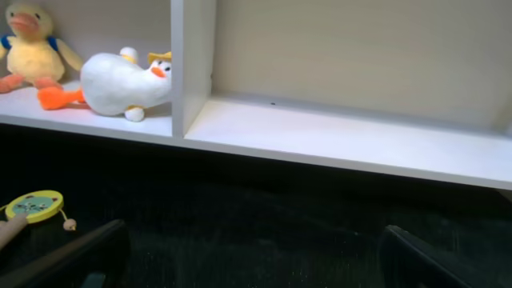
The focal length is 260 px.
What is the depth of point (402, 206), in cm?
38.8
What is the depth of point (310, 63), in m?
0.458
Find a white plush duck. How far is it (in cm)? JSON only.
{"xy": [125, 89], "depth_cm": 30.6}
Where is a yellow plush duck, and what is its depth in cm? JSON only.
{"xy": [33, 48], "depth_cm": 36.6}
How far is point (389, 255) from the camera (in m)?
0.091
